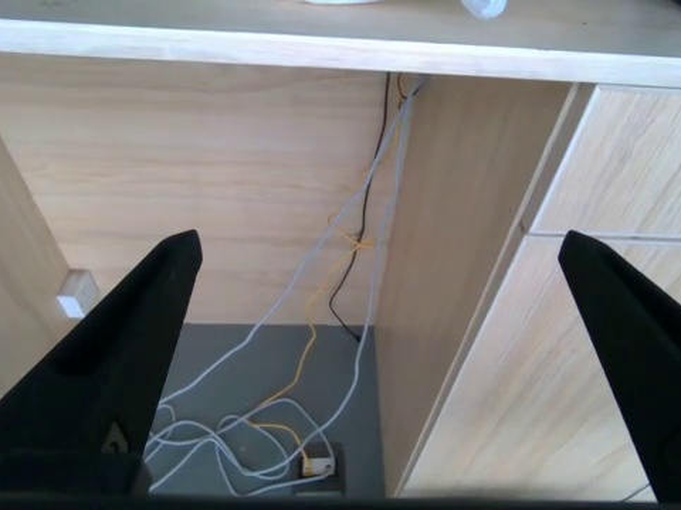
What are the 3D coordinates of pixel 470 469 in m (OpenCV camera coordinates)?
(0.209, 0.343, 0.744)

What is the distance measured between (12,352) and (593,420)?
1026 millimetres

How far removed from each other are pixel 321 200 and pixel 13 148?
1.924ft

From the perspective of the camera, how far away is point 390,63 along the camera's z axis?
0.825 ft

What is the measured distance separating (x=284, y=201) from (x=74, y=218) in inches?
17.90

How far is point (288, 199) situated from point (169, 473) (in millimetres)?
658

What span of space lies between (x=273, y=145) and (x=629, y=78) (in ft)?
2.320

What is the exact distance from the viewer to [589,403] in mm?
566

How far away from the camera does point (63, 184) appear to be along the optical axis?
97.3cm

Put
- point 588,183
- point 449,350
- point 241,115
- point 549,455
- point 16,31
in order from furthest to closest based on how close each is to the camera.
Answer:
point 241,115 > point 549,455 > point 449,350 > point 588,183 > point 16,31

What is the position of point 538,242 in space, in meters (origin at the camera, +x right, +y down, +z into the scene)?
(0.156, -0.009, 0.368)

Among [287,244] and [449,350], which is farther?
[287,244]

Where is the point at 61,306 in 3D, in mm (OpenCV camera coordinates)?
(-630, 119, 1099)

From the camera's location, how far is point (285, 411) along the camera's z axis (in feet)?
3.693

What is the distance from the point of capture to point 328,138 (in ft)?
2.910

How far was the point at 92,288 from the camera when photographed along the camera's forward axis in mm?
1148

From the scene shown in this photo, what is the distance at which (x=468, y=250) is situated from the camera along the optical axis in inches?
19.29

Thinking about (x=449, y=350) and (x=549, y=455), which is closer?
(x=449, y=350)

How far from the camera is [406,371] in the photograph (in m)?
0.801

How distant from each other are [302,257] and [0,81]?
637 millimetres

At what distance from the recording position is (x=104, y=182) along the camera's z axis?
3.169ft

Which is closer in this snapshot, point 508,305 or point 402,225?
point 508,305

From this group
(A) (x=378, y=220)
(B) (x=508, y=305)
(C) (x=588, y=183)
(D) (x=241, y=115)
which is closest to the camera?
(C) (x=588, y=183)
